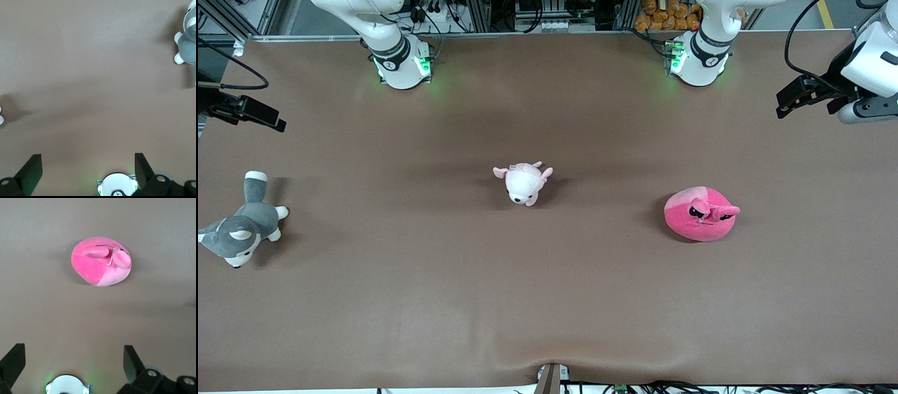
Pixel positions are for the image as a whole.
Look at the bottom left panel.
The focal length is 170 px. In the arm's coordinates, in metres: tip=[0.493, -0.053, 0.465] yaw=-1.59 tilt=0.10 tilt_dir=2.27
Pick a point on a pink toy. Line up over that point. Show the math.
Pink toy: at (96, 266)
Spot straight below the gripper: (91, 290)
Offset right in the image ~ 0.019 m
Offset up in the image ~ 0.084 m
Image right, in the arm's axes = (cos(yaw), sin(yaw)) = (cos(-1.59), sin(-1.59)) = (-0.019, -1.000)
Image up, in the arm's axes = (-sin(yaw), cos(yaw)) = (1.000, -0.019)
Move = offset right * image right + offset up * image up = 0.019 * (-0.019, -1.000) + 0.084 * (1.000, -0.019) = (0.084, -0.021) m
Target = tip + move = (0.493, -0.053) + (0.084, -0.021) = (0.577, -0.074) m
Length of the move = sqrt(0.084**2 + (-0.021)**2) = 0.087 m
Lined up already (within 0.02 m)? 0.087 >= 0.02, so no
